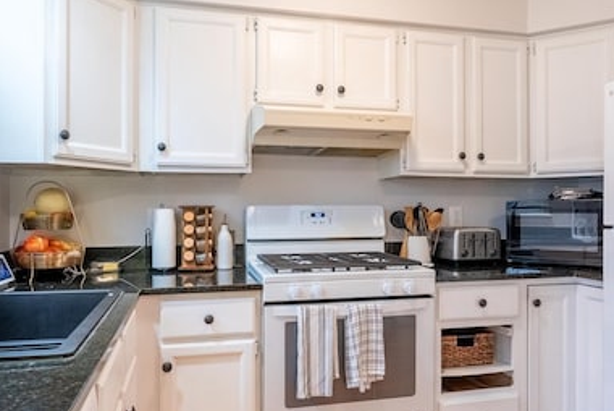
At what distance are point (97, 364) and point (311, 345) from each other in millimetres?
1059

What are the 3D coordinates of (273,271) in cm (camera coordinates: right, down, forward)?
(-14, 28, 195)

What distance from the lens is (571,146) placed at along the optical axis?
250 cm

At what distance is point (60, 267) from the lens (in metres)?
1.94

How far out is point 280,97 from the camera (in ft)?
7.61

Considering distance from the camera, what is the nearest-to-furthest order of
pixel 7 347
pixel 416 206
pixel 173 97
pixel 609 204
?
pixel 7 347, pixel 609 204, pixel 173 97, pixel 416 206

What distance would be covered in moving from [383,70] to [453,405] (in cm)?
165

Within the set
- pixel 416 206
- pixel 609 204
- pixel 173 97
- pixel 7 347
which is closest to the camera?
pixel 7 347

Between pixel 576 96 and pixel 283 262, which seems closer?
pixel 283 262

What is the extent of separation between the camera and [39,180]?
7.48ft

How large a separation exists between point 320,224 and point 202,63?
964 mm

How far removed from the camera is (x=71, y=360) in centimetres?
93

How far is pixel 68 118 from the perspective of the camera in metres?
1.90

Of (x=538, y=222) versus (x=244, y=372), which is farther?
(x=538, y=222)

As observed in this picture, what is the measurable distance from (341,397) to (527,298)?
39.9 inches

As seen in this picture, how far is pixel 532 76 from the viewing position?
2628mm

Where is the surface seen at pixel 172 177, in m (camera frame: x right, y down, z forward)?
(-0.70, -0.14, 2.46)

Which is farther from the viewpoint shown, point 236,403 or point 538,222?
point 538,222

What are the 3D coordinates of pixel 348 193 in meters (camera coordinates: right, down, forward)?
(0.23, -0.06, 2.68)

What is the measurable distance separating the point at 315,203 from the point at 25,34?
151 centimetres

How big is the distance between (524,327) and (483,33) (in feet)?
5.05

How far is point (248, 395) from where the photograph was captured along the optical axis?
1.88m

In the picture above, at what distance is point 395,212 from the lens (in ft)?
8.92
